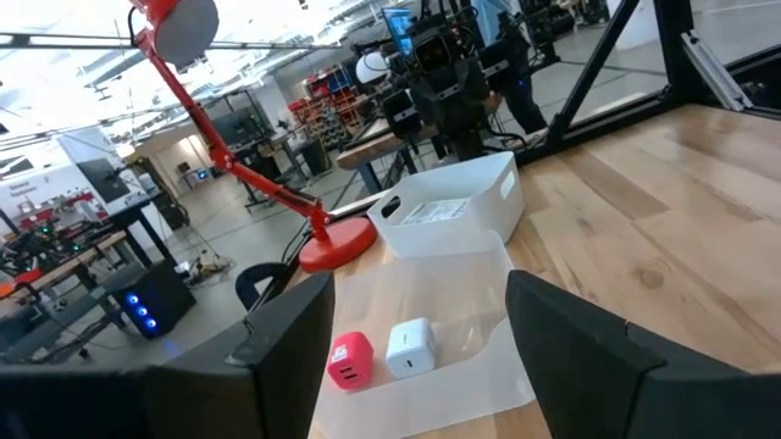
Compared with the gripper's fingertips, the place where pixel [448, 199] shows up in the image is higher.
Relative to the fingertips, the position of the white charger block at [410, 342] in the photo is lower.
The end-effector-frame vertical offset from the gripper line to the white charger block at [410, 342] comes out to 16.0 centimeters down.
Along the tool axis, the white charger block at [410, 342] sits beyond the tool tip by 19.2 centimeters.
